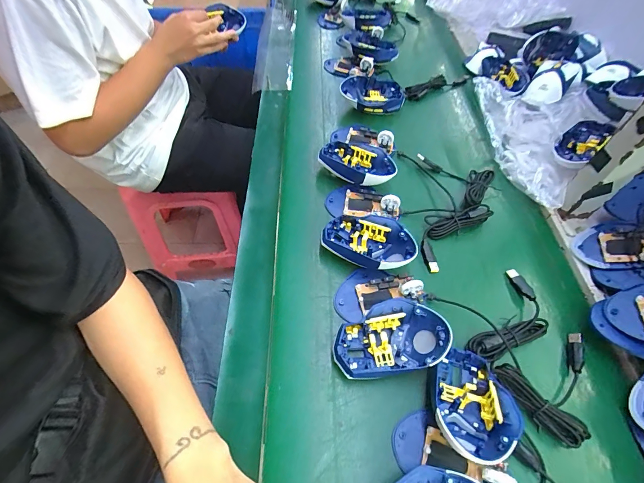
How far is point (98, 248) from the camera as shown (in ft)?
0.99

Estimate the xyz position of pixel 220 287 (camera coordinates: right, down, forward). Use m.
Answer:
(-0.160, 0.073, 0.515)

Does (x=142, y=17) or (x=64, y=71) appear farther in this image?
(x=142, y=17)

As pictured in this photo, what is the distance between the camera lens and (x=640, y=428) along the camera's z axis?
325 mm

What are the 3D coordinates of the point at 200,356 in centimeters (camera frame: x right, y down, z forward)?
(-15.8, 14.9, 42.2)

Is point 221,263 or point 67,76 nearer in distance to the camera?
point 67,76

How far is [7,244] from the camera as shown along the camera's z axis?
23.5cm

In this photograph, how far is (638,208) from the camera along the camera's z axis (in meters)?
0.44

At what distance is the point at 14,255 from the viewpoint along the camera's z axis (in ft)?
0.80

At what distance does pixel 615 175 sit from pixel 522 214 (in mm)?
123

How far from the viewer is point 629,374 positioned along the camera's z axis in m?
0.37

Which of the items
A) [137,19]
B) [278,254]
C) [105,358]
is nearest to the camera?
[105,358]

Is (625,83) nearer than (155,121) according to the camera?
Yes

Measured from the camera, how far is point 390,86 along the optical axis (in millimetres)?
604

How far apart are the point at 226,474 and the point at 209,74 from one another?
912 mm

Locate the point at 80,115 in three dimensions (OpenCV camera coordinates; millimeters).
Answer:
(-411, -214, 554)

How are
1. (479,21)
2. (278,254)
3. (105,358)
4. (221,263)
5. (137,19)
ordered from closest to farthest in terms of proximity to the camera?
(105,358), (278,254), (137,19), (479,21), (221,263)

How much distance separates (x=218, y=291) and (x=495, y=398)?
0.38 m

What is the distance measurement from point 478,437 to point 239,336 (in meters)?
0.26

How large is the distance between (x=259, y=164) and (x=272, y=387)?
0.34 meters

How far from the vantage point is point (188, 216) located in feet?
4.21

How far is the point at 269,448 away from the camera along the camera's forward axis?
1.037 ft

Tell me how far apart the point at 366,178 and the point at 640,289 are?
0.35 m
